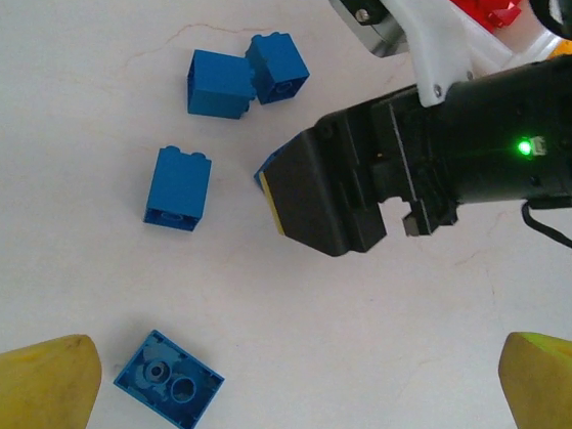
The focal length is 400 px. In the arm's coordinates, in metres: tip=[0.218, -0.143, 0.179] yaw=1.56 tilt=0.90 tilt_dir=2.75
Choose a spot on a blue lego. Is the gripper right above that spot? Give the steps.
Blue lego: pixel (163, 377)
Going straight down, the gripper lands at: (188, 359)
Offset right in the picture ≈ -0.012 m
Offset up in the picture ≈ -0.009 m
Picture right, in the arm's axes = (cos(yaw), sin(yaw)) = (cos(1.56), sin(1.56)) = (0.011, 1.000)
Picture up, in the arm's axes = (-sin(yaw), cos(yaw)) = (-1.000, 0.011)
Move = offset right × picture right + offset up × picture up = -0.012 × (0.011, 1.000) + (-0.009) × (-1.000, 0.011) = (0.009, -0.012) m
Goal = tip + move = (0.218, -0.143) + (0.009, -0.012) = (0.227, -0.155) m
Length of the move = √(0.009² + (-0.012)²) = 0.015 m
Lined up (within 0.02 m)? 0.015 < 0.02, so yes
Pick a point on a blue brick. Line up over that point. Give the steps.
Blue brick: pixel (274, 57)
Going straight down, the gripper lands at: (188, 359)
Offset right in the picture ≈ 0.043 m
Offset up in the picture ≈ 0.203 m
Picture right, in the arm's axes = (cos(yaw), sin(yaw)) = (cos(1.56), sin(1.56)) = (0.011, 1.000)
Picture up, in the arm's axes = (-sin(yaw), cos(yaw)) = (-1.000, 0.011)
Move = offset right × picture right + offset up × picture up = 0.043 × (0.011, 1.000) + 0.203 × (-1.000, 0.011) = (-0.203, 0.045) m
Goal = tip + move = (0.218, -0.143) + (-0.203, 0.045) = (0.015, -0.098) m
Length of the move = √((-0.203)² + 0.045²) = 0.208 m
Lined up before moving (within 0.02 m)? 0.208 ≥ 0.02, so no
